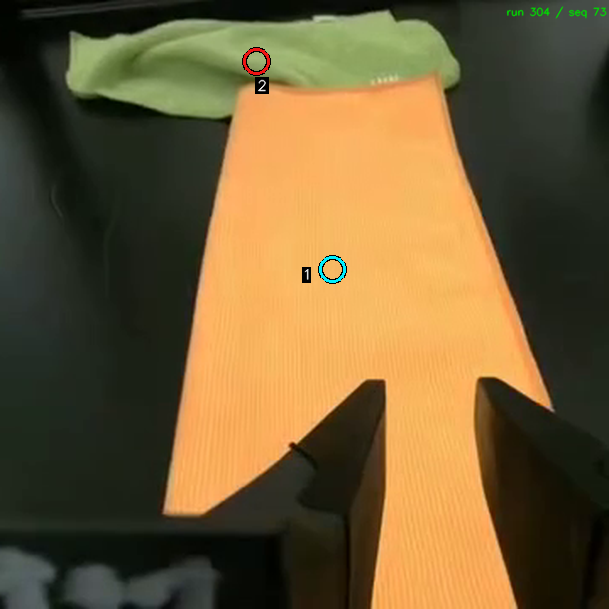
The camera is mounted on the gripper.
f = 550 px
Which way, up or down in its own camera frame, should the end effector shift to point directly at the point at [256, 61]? Up.
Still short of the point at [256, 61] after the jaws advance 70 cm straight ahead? No.
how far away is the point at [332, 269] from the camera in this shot Around 29.4 cm.
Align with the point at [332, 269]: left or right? Left.
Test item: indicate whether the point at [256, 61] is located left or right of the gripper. Left.
